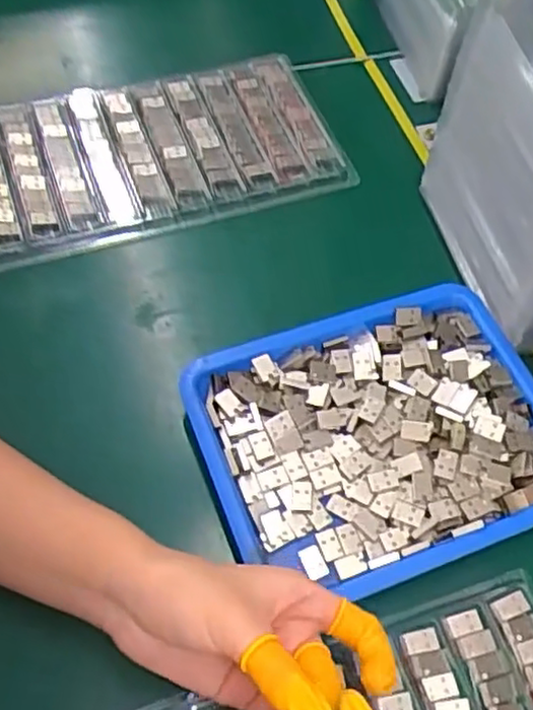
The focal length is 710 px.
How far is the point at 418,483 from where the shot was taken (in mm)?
425

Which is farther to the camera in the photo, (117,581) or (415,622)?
(415,622)

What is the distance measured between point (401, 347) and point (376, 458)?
80 mm

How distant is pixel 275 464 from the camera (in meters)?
0.436

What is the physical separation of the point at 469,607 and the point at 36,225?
400mm

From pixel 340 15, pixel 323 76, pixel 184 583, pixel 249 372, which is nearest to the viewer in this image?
pixel 184 583

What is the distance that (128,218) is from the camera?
55.9cm

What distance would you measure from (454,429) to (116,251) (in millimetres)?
279

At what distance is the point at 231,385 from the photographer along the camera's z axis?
1.496 feet

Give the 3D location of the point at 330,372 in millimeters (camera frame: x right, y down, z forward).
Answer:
(42, 12, 468)

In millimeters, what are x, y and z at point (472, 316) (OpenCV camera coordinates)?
(143, -26, 489)

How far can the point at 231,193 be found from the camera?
577mm

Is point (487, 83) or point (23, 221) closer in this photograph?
point (487, 83)

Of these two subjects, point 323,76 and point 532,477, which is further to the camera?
point 323,76

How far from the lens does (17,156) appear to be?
1.896ft

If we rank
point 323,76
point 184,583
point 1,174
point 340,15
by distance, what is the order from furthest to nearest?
point 340,15, point 323,76, point 1,174, point 184,583

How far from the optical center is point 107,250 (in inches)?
21.15

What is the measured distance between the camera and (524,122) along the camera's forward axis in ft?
1.675

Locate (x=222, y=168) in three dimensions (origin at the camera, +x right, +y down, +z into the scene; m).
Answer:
(-0.035, -0.151, 0.585)

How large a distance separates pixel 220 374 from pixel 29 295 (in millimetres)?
157

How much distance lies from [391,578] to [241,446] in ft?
0.388

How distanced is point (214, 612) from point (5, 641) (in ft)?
0.475

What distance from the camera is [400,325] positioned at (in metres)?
0.486
